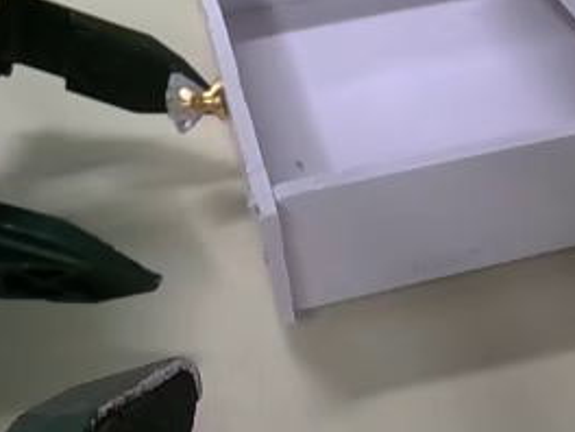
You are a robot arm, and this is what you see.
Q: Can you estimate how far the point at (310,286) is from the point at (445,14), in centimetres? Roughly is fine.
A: About 14 centimetres, straight-line.
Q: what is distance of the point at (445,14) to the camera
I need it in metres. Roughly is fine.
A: Depth: 0.33 metres.
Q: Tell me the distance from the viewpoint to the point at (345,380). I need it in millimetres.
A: Estimated at 242 millimetres.
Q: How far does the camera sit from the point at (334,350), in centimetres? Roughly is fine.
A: Roughly 25 centimetres.
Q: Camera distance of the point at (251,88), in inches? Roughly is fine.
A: I'd estimate 12 inches.
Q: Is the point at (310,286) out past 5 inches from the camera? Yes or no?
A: yes
